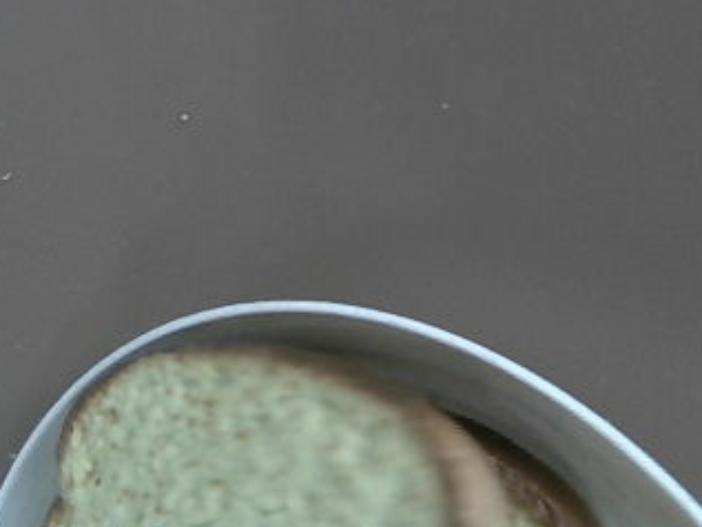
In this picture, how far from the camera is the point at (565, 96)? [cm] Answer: approx. 21.0cm
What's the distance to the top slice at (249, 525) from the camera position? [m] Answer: approx. 0.195m
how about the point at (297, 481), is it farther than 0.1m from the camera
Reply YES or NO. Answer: YES
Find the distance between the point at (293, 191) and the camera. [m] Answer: approx. 0.239m
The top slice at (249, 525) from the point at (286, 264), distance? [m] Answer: approx. 0.067m
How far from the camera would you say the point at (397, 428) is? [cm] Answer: approx. 19.2cm
